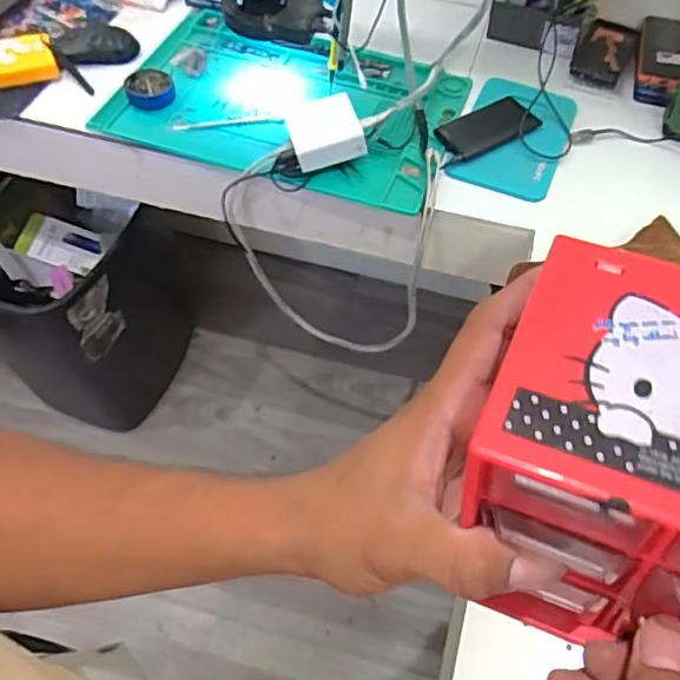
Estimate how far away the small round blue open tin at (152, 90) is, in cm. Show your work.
Opposite edges: (123, 90), (175, 90)
Actual size: about 6.9 cm
Size in pixels = 175 - 123 = 52 px
Focal length: about 660 px
Distance from the camera = focal length * actual size / size in pixels = 660 * 6.9 / 52 = 87.6 cm
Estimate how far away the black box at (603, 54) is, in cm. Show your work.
Opposite edges: (613, 22), (594, 87)
Actual size: about 10.6 cm
Size in pixels = sqrt((613 - 594)^2 + (87 - 22)^2) = 68 px
Distance from the camera = focal length * actual size / size in pixels = 660 * 10.6 / 68 = 102.9 cm
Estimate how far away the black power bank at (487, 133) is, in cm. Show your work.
Opposite edges: (444, 149), (529, 109)
Actual size: about 12.9 cm
Size in pixels = sqrt((529 - 444)^2 + (149 - 109)^2) = 94 px
Distance from the camera = focal length * actual size / size in pixels = 660 * 12.9 / 94 = 90.6 cm
